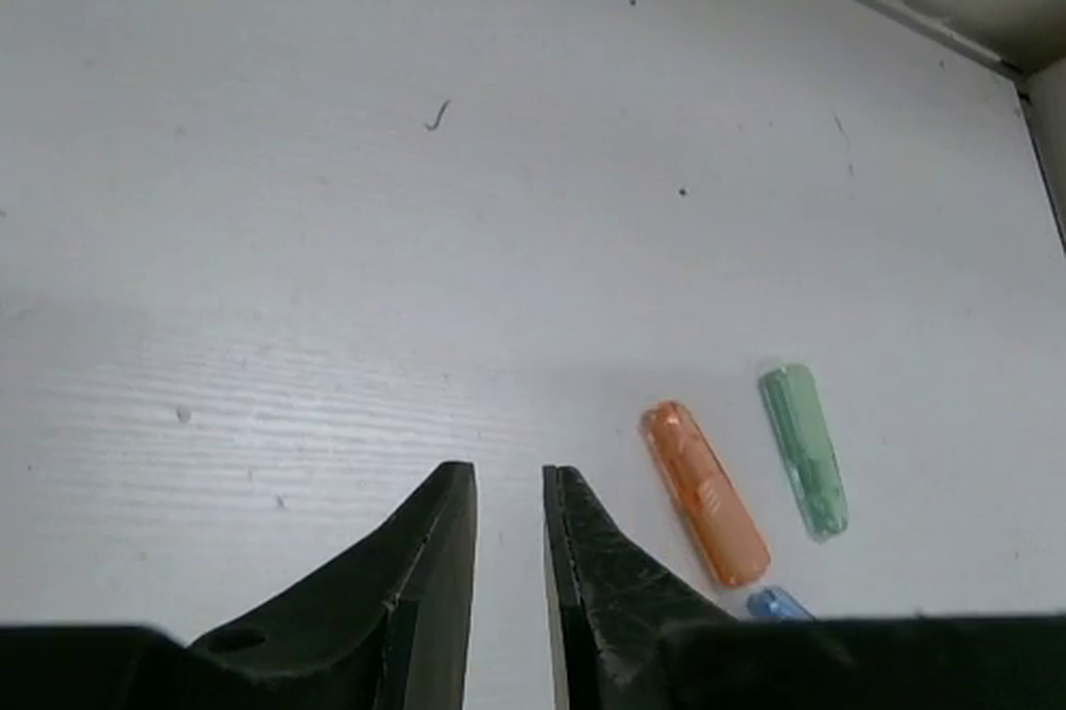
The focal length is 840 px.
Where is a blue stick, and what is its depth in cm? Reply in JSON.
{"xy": [773, 604], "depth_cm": 36.2}
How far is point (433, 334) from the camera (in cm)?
31.9
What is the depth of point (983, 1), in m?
0.668
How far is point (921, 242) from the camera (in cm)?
53.5
